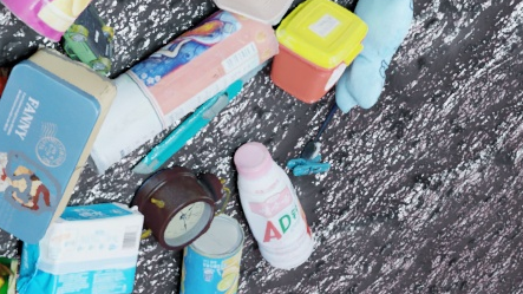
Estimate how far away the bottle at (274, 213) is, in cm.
127.3
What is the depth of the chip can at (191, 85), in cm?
104.5
